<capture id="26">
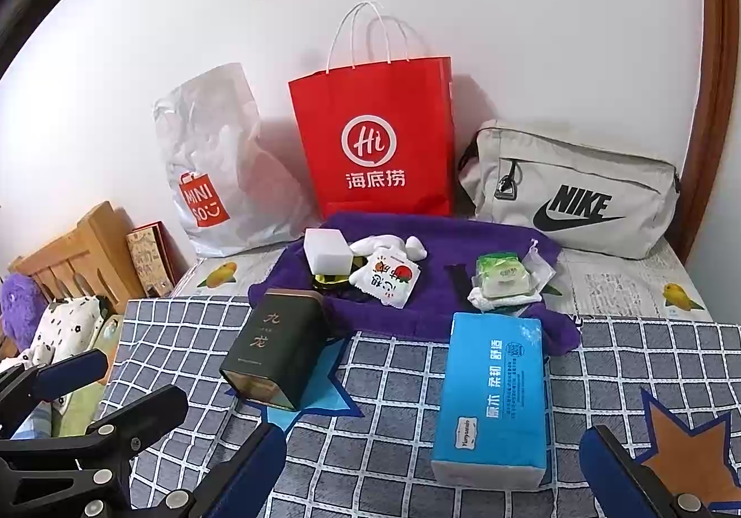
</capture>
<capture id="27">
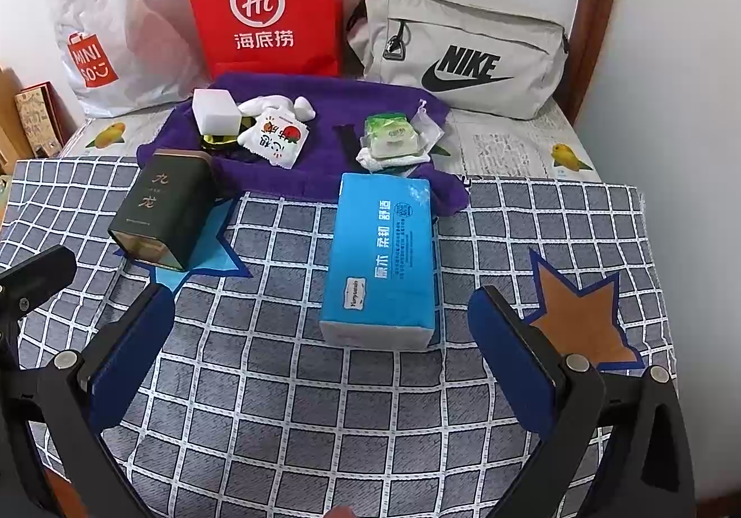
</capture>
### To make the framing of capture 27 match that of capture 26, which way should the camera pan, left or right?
Left.

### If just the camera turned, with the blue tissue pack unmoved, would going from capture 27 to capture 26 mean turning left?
Yes.

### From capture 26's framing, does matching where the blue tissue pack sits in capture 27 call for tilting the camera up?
No.

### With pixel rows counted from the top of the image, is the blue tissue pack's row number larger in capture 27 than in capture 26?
No.

